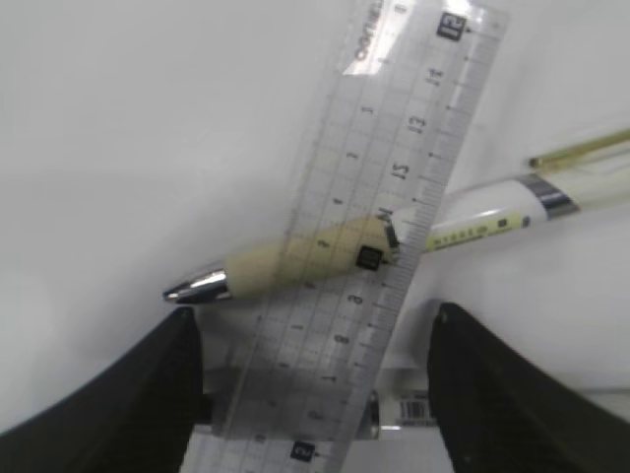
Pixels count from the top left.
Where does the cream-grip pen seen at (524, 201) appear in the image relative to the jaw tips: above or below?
Above.
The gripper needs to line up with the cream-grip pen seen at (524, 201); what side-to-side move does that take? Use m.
0.046 m to the right.
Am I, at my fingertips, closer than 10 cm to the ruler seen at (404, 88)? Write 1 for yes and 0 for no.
1
